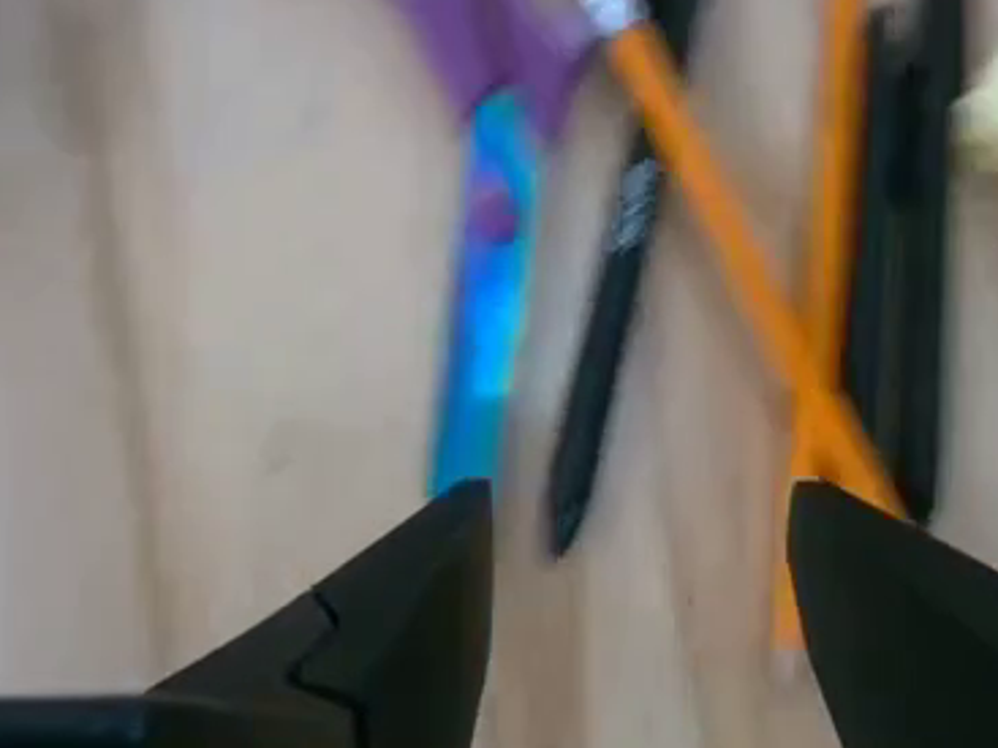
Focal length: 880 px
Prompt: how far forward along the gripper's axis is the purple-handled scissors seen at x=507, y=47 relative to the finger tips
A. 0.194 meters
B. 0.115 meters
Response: B

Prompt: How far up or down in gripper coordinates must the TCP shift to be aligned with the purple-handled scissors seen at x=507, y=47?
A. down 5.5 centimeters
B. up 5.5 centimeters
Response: B

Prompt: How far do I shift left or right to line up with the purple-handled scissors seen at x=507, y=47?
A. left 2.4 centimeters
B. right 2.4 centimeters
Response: A

